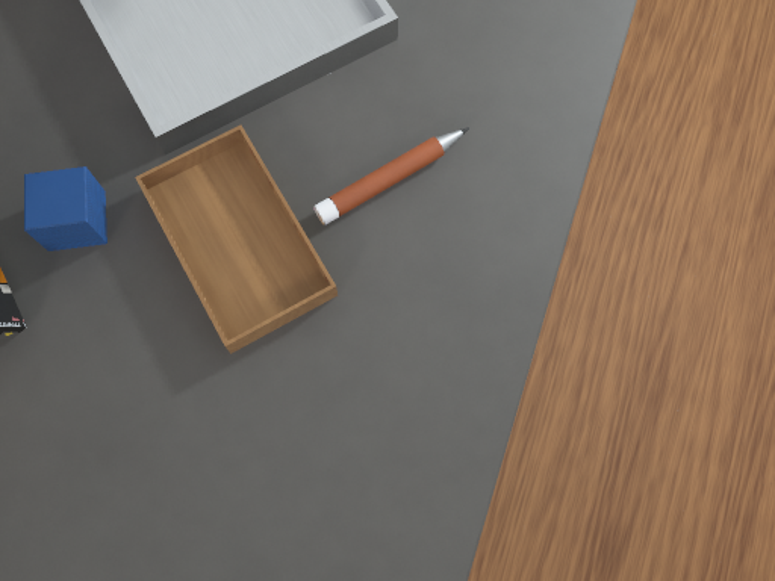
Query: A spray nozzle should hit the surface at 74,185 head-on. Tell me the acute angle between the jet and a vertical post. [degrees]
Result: approximately 0°
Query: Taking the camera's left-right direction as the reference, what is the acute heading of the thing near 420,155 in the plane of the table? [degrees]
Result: approximately 33°
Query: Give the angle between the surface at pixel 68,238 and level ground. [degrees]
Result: approximately 90°
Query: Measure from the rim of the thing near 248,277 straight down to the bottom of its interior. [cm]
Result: approximately 2 cm
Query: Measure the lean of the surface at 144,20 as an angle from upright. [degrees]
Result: approximately 90°
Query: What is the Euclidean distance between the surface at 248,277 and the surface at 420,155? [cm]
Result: approximately 17 cm
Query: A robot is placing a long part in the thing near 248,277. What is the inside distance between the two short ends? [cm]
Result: approximately 16 cm
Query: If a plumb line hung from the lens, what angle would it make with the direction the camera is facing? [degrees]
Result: approximately 18°
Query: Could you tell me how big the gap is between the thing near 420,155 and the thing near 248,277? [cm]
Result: approximately 2 cm
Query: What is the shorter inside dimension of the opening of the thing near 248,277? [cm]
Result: approximately 9 cm
